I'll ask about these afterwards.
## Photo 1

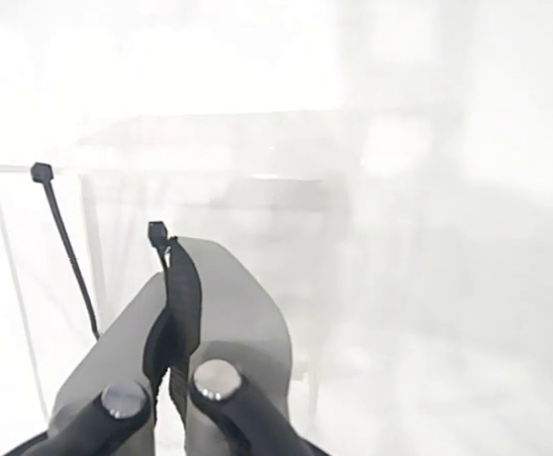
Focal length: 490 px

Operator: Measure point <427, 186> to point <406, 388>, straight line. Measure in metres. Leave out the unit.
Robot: 0.07
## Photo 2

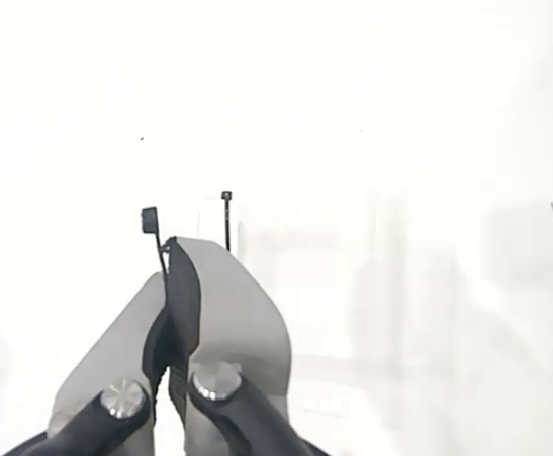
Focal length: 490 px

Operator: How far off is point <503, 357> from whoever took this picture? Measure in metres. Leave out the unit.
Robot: 0.22
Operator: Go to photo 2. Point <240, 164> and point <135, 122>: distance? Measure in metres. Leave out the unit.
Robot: 0.10
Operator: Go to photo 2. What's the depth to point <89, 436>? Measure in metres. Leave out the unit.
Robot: 0.07
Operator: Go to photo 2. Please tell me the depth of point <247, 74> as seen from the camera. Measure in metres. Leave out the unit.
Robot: 0.31
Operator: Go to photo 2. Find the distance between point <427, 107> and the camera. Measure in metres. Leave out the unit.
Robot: 0.26
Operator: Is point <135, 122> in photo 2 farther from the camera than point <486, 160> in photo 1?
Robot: yes
